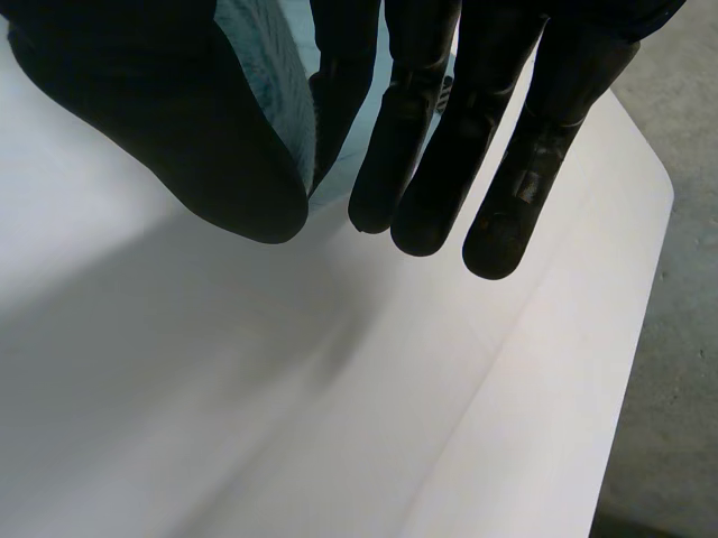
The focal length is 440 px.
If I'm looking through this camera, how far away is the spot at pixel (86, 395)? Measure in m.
0.156 metres
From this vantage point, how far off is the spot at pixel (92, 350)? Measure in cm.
16.0 centimetres
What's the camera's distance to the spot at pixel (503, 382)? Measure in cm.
28.7 centimetres
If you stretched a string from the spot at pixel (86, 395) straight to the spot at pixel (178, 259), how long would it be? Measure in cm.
6.0 centimetres
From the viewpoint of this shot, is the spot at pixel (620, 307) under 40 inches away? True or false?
true
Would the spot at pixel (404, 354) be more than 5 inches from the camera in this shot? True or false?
true
